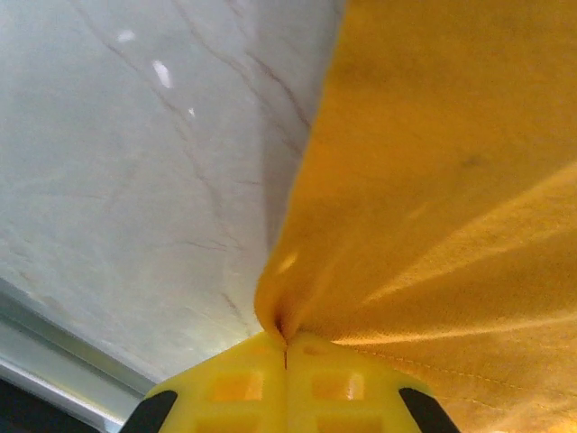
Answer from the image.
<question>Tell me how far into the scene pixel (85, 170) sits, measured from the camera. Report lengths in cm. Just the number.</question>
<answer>6.9</answer>
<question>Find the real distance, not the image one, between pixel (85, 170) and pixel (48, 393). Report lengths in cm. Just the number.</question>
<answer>9.5</answer>
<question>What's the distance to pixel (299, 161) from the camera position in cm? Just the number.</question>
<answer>6.5</answer>
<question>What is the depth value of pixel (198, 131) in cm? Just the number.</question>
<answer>6.3</answer>
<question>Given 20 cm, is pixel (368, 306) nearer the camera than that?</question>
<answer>Yes.</answer>
